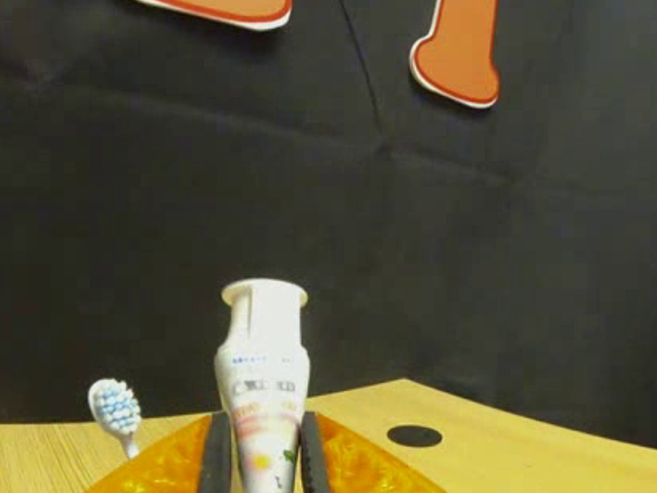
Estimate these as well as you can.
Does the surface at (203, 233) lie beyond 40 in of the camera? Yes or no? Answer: no
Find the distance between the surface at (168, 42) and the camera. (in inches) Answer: 14.3 in
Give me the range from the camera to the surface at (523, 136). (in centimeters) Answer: 67.8 cm
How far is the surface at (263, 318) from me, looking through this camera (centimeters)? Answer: 14.8 cm
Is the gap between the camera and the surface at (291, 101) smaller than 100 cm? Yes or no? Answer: yes
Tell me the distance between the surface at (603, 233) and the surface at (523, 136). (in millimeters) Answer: 288 mm
